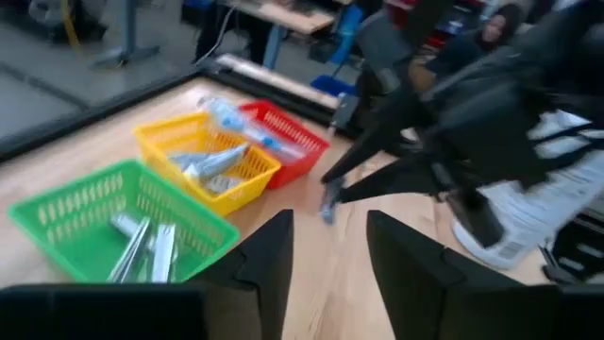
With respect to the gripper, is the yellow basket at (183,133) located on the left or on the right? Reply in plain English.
Left for the yellow basket at (183,133).
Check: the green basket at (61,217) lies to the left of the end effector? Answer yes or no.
yes
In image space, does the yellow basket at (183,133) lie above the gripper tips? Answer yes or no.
Yes.
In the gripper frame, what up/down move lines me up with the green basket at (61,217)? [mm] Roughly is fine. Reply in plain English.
Move 77 millimeters down.
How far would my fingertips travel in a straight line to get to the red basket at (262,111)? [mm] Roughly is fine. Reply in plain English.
About 442 millimeters from the red basket at (262,111).
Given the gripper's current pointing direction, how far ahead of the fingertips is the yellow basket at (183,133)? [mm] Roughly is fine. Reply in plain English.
About 318 millimeters along the axis.
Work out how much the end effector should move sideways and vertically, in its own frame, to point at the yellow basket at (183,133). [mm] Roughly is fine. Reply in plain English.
It's 179 millimeters left and 38 millimeters down.
